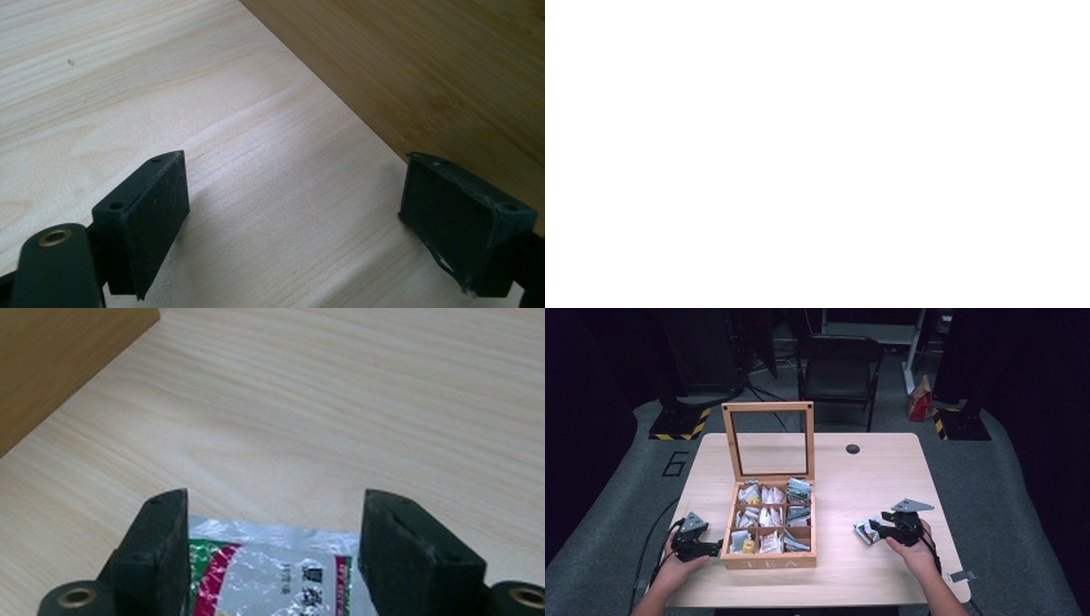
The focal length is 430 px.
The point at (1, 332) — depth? 18.8 cm
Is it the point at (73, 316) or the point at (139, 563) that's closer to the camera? the point at (139, 563)
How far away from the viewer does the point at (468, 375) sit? 22.9 cm
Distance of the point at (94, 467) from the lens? 20.2 cm
